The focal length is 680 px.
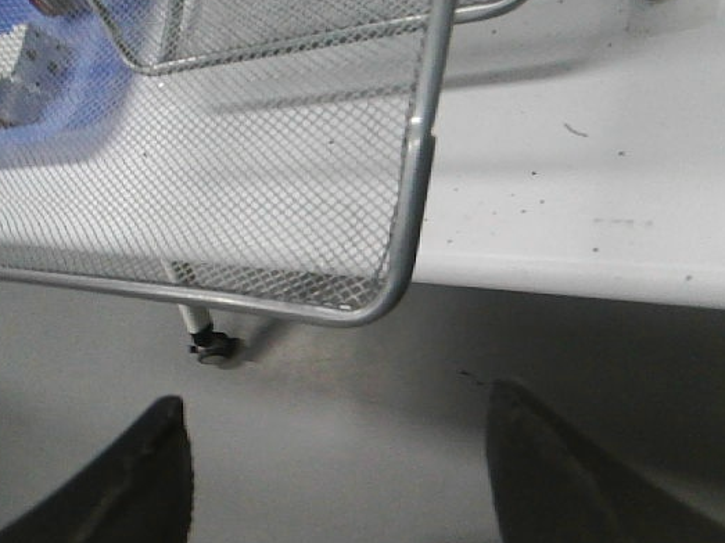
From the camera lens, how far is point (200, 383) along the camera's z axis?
1394mm

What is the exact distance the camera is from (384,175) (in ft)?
1.023

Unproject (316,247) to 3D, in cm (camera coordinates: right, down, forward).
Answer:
(-2.2, -1.2, 32.3)

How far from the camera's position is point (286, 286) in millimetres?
208

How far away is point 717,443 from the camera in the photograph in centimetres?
88.4

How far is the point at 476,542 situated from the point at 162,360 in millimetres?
779

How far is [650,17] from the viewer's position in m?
0.267

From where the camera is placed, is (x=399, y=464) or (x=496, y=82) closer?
(x=496, y=82)

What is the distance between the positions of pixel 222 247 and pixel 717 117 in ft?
0.764

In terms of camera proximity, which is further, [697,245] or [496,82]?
[496,82]

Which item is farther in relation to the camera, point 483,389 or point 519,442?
point 483,389

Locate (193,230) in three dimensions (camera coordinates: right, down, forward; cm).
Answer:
(-9.5, -2.3, 37.7)

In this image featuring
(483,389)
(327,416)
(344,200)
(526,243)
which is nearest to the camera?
(526,243)

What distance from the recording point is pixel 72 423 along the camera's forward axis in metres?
1.557

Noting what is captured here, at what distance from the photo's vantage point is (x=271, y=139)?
359 millimetres

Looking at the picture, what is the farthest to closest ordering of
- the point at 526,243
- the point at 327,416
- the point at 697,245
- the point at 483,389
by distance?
1. the point at 327,416
2. the point at 483,389
3. the point at 526,243
4. the point at 697,245

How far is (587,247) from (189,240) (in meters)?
0.216

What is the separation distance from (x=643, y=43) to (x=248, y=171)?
0.645ft

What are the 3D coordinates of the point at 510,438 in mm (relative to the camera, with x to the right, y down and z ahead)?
(22, 24, 102)

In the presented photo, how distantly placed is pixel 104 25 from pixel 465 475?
2.816ft

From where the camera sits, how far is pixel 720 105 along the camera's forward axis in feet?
0.804

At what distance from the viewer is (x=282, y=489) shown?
122.4 cm

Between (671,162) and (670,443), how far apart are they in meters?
0.766
